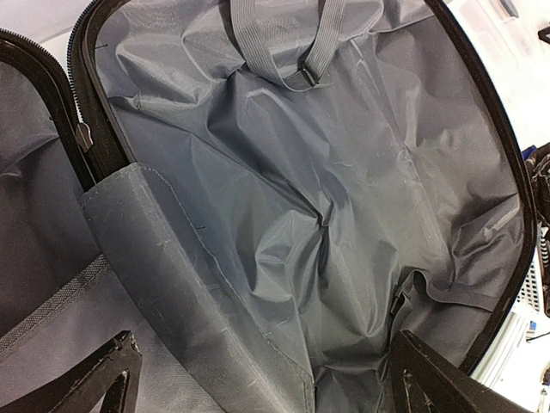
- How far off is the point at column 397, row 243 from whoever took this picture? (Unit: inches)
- Roughly 12.2 in.
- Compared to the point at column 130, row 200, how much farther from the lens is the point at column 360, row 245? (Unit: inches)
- 6.3 in.
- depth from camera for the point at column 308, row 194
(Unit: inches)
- Around 9.7 in.
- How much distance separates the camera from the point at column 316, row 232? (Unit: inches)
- About 9.7 in.
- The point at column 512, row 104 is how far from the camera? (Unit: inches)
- That's 11.0 in.
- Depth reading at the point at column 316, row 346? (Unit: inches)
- Around 9.9 in.
